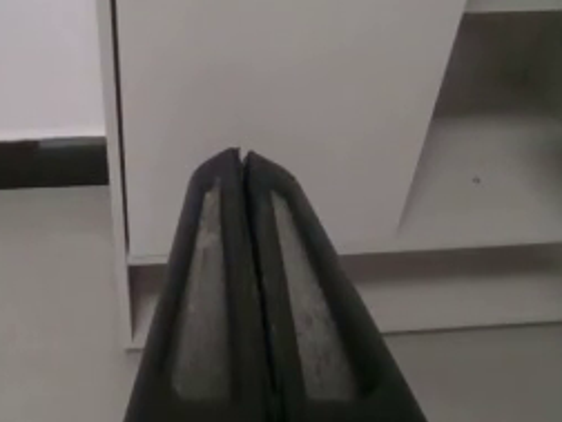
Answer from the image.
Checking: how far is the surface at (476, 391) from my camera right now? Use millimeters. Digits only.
680
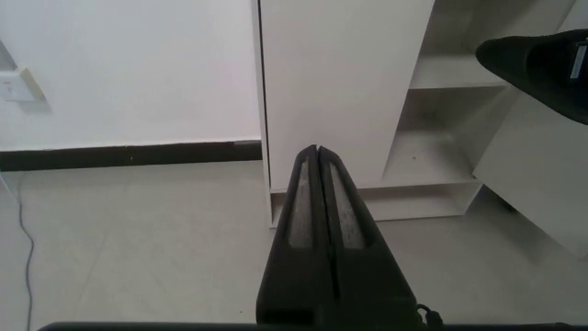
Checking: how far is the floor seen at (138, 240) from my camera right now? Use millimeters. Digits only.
625
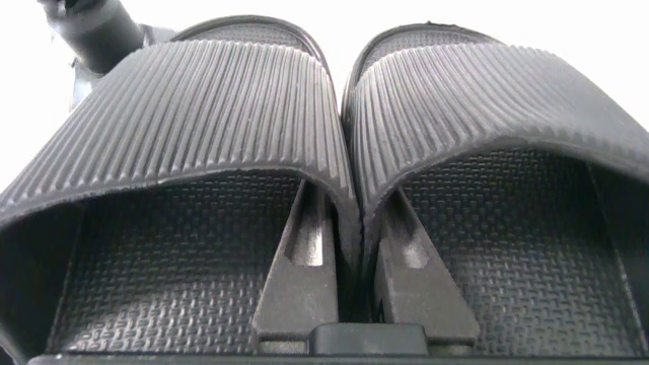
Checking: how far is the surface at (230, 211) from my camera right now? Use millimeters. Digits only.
113
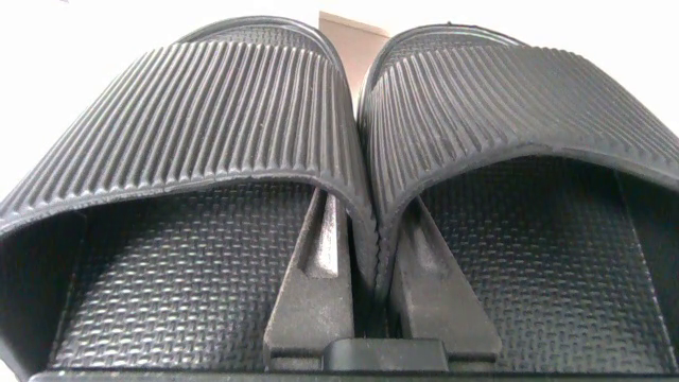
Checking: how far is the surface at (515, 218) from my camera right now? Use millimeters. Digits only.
109
